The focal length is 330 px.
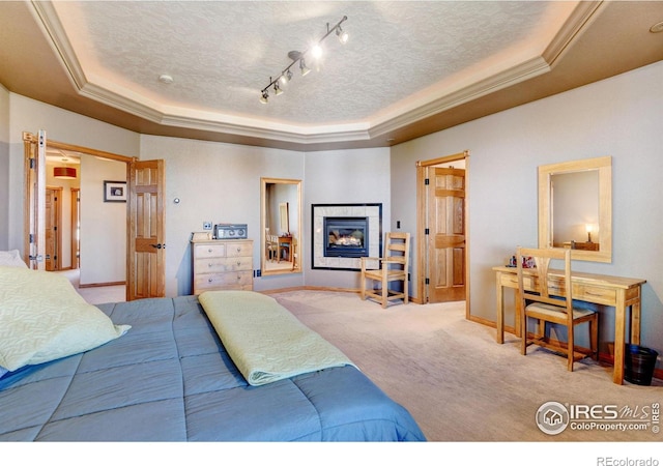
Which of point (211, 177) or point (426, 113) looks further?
point (211, 177)

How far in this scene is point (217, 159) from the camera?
510cm

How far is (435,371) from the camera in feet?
8.58

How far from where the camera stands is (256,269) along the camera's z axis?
540 centimetres

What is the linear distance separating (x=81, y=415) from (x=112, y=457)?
0.22 m

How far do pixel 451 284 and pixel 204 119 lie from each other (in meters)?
4.26

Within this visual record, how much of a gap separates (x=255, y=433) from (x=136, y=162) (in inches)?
183

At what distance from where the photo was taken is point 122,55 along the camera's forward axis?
2.95m

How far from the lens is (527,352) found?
3.01m

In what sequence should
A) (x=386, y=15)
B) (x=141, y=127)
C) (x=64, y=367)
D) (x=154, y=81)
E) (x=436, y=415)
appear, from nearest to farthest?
(x=64, y=367)
(x=436, y=415)
(x=386, y=15)
(x=154, y=81)
(x=141, y=127)

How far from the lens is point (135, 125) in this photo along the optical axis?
4.27m

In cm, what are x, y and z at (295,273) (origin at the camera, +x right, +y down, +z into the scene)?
(-63, 72, 573)

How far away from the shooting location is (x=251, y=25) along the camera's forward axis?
2.51 metres

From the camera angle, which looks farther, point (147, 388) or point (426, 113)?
point (426, 113)

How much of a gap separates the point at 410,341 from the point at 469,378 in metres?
0.85

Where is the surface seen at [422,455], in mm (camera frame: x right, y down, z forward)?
(266, 652, 958)

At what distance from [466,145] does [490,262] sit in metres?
1.49

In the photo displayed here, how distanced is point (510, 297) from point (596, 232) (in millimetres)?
1099

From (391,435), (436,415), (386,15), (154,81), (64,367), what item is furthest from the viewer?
(154,81)

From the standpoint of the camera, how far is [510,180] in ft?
11.9

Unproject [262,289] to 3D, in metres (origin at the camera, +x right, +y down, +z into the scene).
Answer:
(-1.14, 0.94, 5.42)

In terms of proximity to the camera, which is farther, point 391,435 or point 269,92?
point 269,92

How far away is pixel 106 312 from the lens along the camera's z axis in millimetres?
1933
